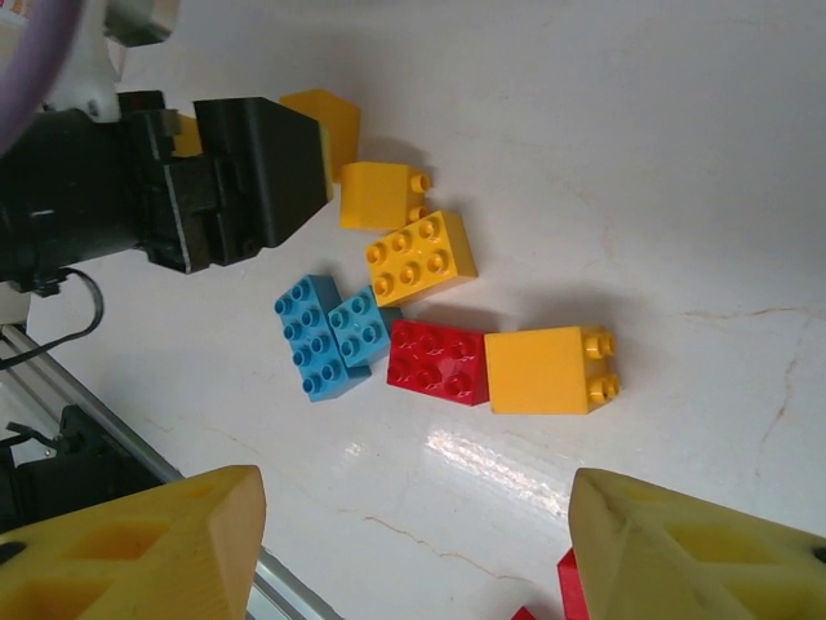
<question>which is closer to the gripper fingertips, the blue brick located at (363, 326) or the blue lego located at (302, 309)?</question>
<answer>blue brick</answer>
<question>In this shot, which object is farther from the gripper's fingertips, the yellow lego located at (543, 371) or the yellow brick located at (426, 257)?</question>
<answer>yellow brick</answer>
